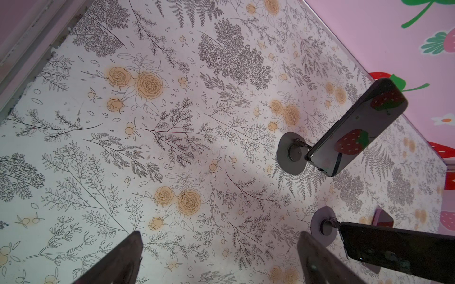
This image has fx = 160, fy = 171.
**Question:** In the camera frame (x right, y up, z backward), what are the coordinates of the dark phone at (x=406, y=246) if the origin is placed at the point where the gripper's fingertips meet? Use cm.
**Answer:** 27.5, -8.7, -14.1

